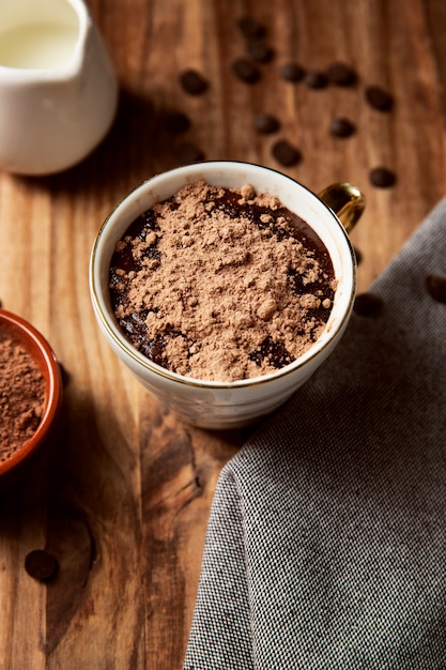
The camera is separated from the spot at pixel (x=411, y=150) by 49.2 cm.
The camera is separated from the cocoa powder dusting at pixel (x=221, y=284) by 39.0 cm.
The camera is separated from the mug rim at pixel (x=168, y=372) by 37.5 cm.
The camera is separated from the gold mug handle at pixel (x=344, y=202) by 41.3 cm.
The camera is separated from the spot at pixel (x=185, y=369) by 38.1 cm.
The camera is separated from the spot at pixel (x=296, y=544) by 40.6 cm.
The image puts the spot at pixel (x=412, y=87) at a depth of 50.6 cm.
